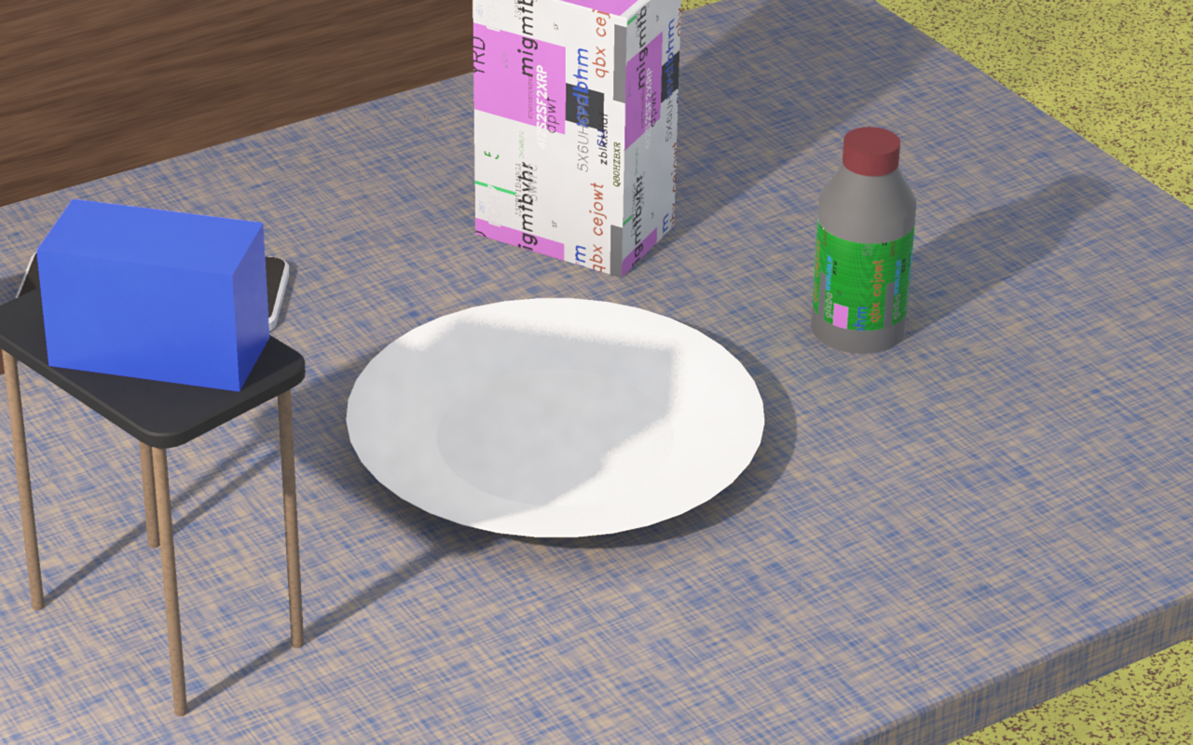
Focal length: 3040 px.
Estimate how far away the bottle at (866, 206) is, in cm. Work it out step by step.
Physical size ≈ 12.6 cm
Edges: (856, 353), (873, 126)
Apparent size = sqrt((873 - 856)^2 + (353 - 126)^2) = 228 px
Distance = focal length * physical size / apparent size = 3040 * 12.6 / 228 = 168.0 cm
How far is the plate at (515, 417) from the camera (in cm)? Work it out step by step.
Physical size ≈ 21.5 cm
Edges: (347, 417), (763, 417)
Apparent size = 763 - 347 = 416 px
Distance = focal length * physical size / apparent size = 3040 * 21.5 / 416 = 157.1 cm
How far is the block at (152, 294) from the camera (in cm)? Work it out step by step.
Physical size ≈ 10.0 cm
Edges: (40, 280), (268, 309)
Apparent size = sqrt((268 - 40)^2 + (309 - 280)^2) = 230 px
Distance = focal length * physical size / apparent size = 3040 * 10.0 / 230 = 132.2 cm
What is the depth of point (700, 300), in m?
1.696
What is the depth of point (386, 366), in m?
1.606
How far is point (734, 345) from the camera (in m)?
1.658
